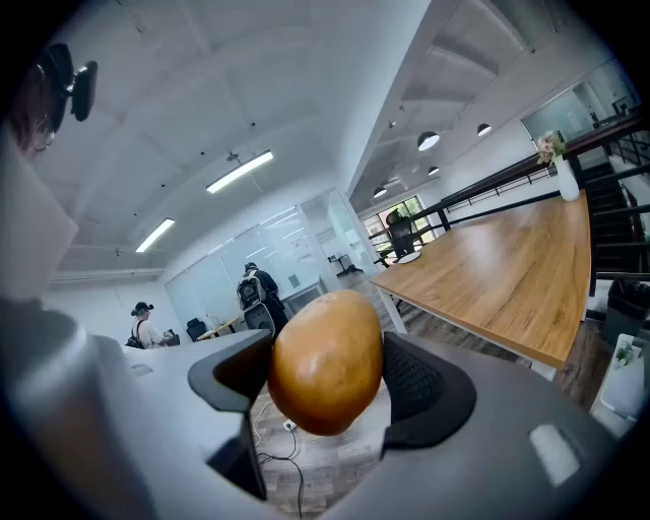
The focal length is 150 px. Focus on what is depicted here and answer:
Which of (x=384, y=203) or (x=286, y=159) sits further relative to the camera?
(x=384, y=203)

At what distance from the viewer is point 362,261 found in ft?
13.43

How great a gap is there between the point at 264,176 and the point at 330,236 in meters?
3.60

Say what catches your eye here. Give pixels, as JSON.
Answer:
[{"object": "brown-orange potato", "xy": [326, 363]}]

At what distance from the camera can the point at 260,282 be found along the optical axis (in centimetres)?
181.4

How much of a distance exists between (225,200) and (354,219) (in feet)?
10.26

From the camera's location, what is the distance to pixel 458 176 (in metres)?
4.48

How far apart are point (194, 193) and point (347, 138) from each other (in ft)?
10.95

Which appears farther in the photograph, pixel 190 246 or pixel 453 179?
pixel 453 179

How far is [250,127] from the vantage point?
6.672 feet

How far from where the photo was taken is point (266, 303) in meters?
1.79

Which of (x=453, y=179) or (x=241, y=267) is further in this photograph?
(x=453, y=179)

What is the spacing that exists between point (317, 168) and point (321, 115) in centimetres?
119.3

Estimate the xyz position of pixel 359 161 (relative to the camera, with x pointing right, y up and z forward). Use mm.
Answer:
(521, 1538, 2199)

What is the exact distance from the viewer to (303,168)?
3327 mm

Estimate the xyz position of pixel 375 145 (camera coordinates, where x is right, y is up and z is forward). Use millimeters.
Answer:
(695, 1600, 1848)

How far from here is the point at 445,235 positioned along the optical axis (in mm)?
986

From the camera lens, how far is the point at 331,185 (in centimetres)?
336.3
